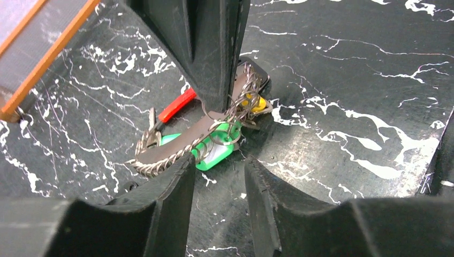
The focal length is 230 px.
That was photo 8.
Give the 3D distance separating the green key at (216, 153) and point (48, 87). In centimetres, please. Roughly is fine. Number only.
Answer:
33
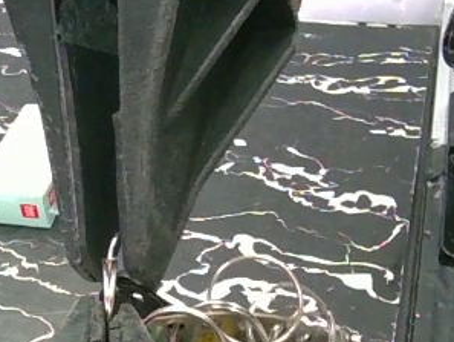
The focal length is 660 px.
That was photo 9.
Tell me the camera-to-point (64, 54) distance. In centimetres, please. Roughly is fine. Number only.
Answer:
14
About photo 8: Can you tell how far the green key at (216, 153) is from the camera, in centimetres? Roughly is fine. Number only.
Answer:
18
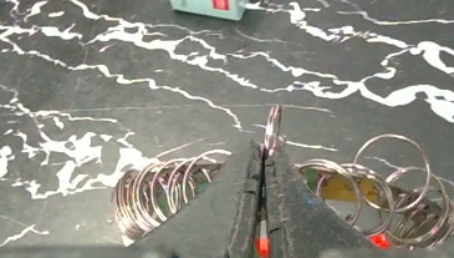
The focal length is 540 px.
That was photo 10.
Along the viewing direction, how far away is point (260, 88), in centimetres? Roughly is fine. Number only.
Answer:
35
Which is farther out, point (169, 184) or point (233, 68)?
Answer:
point (233, 68)
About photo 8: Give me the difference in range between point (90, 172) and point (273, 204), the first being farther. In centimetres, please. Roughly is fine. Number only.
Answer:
19
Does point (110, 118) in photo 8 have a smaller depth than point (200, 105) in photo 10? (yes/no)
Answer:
Yes.
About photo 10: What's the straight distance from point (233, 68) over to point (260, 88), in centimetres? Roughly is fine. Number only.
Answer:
3
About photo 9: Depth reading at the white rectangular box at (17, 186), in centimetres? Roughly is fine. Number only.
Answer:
45
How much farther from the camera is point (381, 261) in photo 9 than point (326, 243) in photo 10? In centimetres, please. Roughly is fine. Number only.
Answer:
36
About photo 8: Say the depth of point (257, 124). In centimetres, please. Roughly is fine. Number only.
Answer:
20
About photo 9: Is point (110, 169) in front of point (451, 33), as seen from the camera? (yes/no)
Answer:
Yes.
